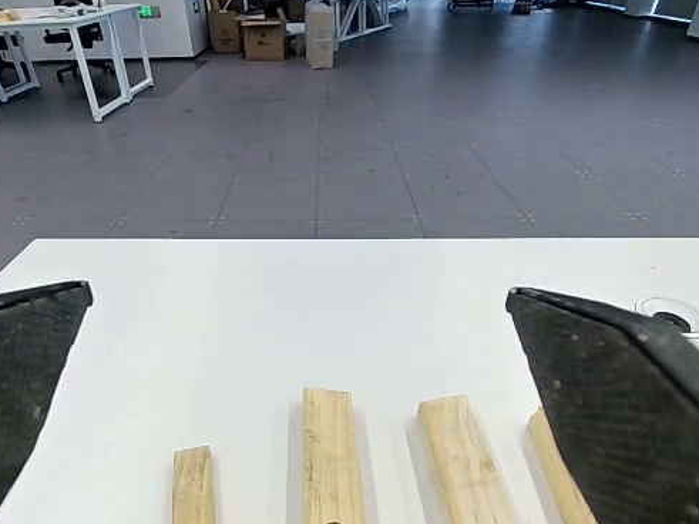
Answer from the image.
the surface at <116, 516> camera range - 24 centimetres
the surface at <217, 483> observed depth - 26 centimetres
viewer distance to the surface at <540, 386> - 9 centimetres
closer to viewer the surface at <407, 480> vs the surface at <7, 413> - the surface at <7, 413>
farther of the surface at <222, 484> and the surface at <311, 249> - the surface at <311, 249>
